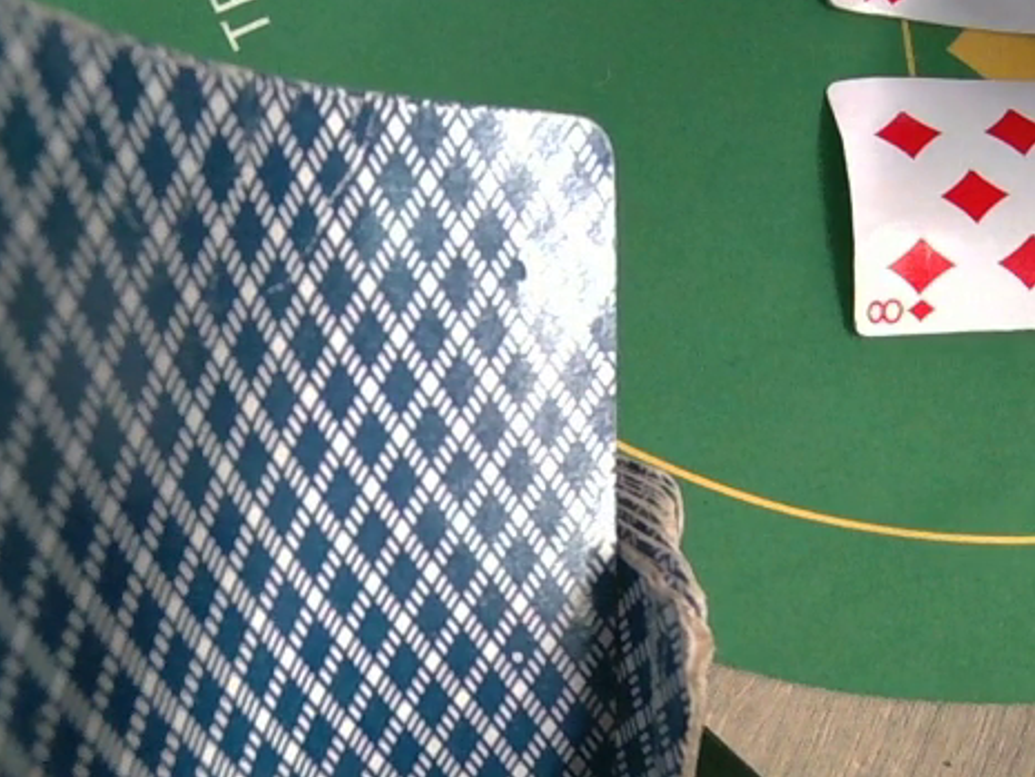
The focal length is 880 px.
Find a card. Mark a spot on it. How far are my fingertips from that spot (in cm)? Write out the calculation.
Where the fingertips would meet: at (430, 719), depth: about 9.5 cm
Card: at (987, 183), depth: about 19.6 cm
Ahead = object depth - fingertip depth = 19.6 - 9.5 = 10.1 cm
Right of the fingertips: about 12.7 cm
Down from the fingertips: about -8.4 cm
Distance = sqrt(ahead^2 + right^2 + down^2) = sqrt(10.1^2 + 12.7^2 + (-8.4)^2) = 18.3 cm
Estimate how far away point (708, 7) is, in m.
0.20
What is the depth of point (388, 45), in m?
0.20
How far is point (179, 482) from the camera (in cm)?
5.1
